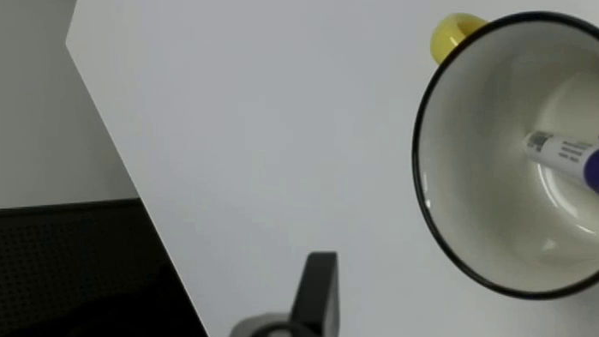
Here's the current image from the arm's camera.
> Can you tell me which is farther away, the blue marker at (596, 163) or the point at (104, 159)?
Probably the point at (104, 159).
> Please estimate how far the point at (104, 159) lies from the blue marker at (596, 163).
About 36.8 in.
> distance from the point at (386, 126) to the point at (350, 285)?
Around 4.2 in, point to point.
